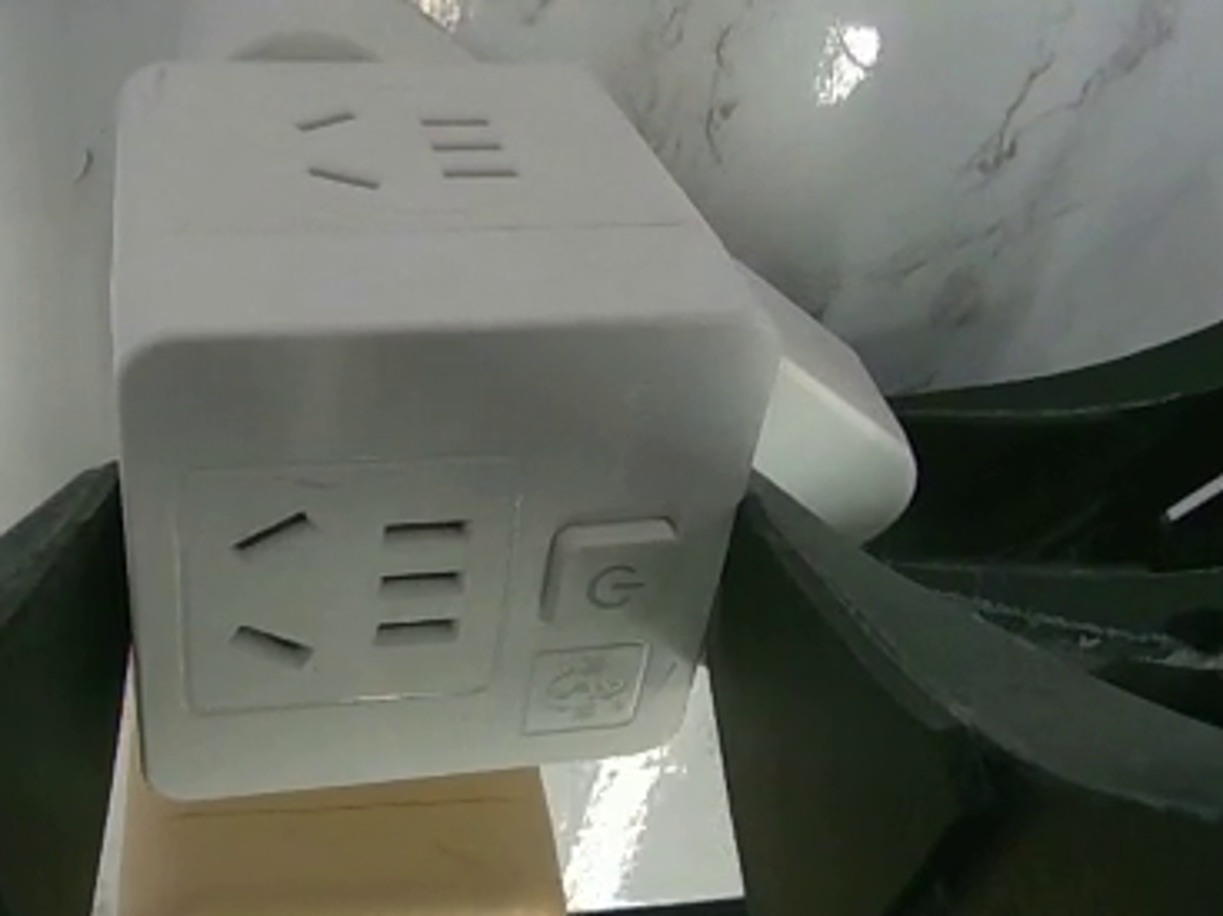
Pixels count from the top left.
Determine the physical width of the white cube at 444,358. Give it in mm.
57 mm
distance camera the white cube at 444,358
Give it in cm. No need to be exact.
11 cm
